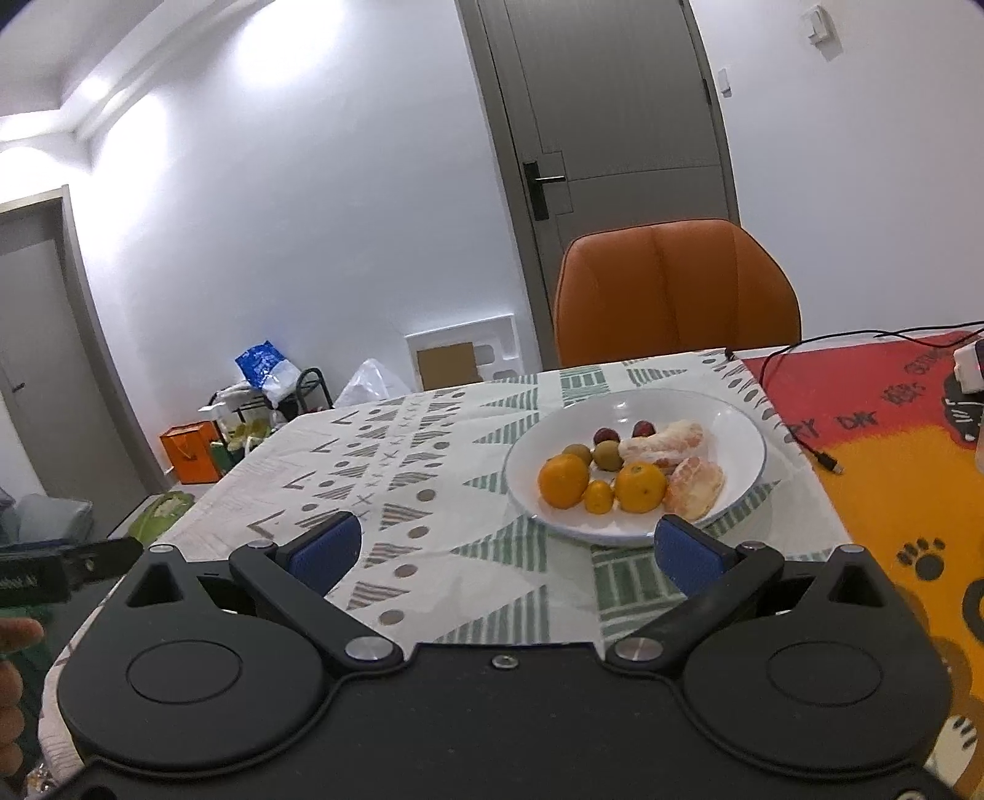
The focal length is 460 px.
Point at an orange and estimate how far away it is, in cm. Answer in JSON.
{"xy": [561, 479], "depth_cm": 33.9}
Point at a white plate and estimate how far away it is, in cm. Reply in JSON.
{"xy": [736, 445], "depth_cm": 33.6}
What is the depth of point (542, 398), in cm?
54.9
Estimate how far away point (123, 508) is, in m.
2.04
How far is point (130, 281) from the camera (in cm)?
195.7
